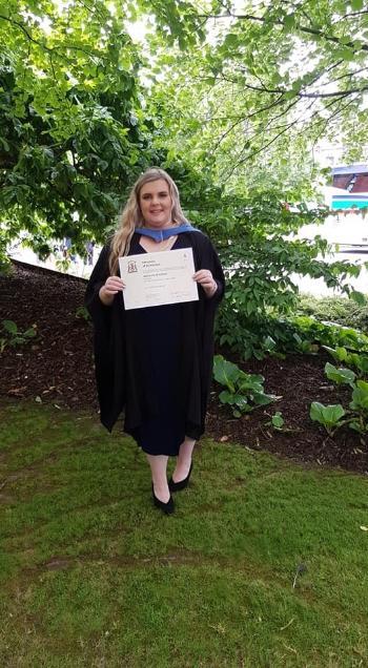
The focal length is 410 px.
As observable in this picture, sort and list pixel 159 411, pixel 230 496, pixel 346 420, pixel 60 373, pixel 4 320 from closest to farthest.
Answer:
pixel 159 411
pixel 230 496
pixel 346 420
pixel 60 373
pixel 4 320

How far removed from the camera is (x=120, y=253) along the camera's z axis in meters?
2.02

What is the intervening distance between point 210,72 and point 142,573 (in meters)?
4.05

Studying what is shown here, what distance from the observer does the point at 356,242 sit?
28.0ft

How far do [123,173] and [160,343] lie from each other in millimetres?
2475

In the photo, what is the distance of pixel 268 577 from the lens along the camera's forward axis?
81.7 inches

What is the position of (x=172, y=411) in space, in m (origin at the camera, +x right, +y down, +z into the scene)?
(-0.06, 0.42, 2.25)

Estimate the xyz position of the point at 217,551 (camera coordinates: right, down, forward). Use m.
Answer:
(0.18, 1.18, 2.21)

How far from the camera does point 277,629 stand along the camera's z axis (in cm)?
182

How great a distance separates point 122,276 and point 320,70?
2860 millimetres

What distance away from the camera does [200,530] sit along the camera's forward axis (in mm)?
2352

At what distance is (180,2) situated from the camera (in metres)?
2.83

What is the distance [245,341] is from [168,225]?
7.09 feet

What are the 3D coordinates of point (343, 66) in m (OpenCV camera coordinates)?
(1.64, -2.75, 4.22)

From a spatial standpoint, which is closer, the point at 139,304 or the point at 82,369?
the point at 139,304

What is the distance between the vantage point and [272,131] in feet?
15.3

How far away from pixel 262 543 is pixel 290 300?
1.95m

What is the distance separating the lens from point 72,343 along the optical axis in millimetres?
4504

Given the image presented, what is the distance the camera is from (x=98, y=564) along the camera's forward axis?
2.13 meters

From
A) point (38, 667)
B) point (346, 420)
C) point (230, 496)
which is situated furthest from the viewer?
point (346, 420)

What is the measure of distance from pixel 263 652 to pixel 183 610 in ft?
1.25

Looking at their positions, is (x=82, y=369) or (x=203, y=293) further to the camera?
(x=82, y=369)

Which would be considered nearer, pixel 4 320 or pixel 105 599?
pixel 105 599
